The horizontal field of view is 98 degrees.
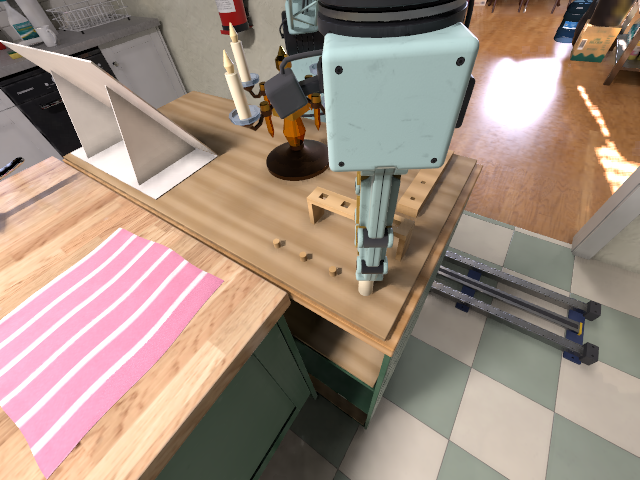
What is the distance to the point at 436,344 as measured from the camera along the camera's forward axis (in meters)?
1.264

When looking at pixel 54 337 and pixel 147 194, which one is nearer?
pixel 54 337

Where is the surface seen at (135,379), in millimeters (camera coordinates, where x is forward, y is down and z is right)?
(390, 196, -259)

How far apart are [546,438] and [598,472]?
154mm

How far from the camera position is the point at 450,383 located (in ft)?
3.800

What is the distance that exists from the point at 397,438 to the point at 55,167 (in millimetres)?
1440

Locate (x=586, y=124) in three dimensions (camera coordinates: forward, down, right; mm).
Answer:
(2283, -949, 2189)

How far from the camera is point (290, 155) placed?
645mm

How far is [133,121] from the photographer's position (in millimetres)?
605

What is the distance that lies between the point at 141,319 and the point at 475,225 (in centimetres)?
176.7

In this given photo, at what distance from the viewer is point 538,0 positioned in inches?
189.30

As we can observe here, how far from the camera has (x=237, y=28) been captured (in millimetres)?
1577

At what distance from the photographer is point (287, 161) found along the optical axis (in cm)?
64.1

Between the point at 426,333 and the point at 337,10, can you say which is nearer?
the point at 337,10

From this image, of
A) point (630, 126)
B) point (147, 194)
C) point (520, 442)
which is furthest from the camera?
point (630, 126)

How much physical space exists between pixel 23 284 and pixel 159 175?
1.098 ft

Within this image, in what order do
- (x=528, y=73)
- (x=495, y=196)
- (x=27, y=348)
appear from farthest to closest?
(x=528, y=73)
(x=495, y=196)
(x=27, y=348)

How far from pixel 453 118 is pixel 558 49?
15.671 ft

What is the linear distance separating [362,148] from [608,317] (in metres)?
1.746

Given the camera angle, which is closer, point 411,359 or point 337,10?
point 337,10

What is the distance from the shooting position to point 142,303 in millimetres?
469

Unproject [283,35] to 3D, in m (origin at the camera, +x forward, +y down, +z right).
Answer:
(0.995, -0.732, -0.131)

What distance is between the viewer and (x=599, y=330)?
124.3 cm
